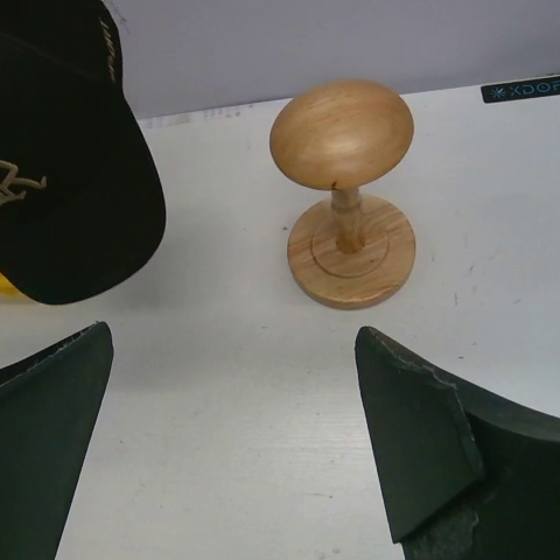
Q: To make the centring error on the black hat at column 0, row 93 worse, should the camera be rotated left or right?
A: Right.
Q: From the camera's view, to sweep the black hat away from the gripper, do you sweep to the left?
A: Yes.
